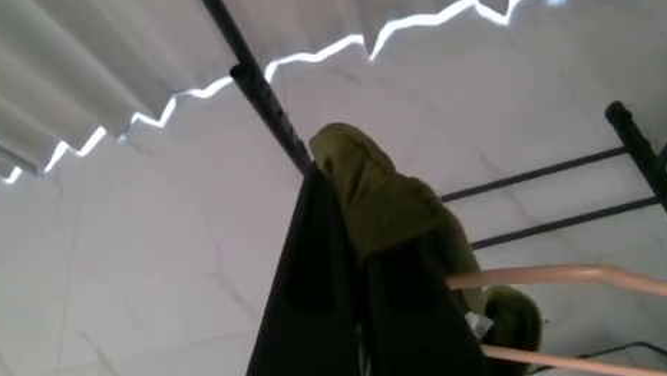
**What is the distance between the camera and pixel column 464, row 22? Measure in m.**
1.491

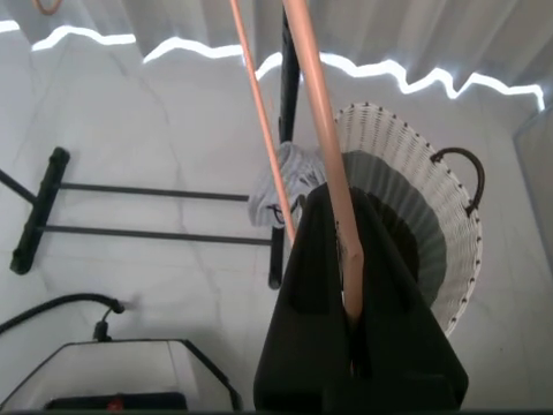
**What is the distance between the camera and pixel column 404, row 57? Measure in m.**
1.376

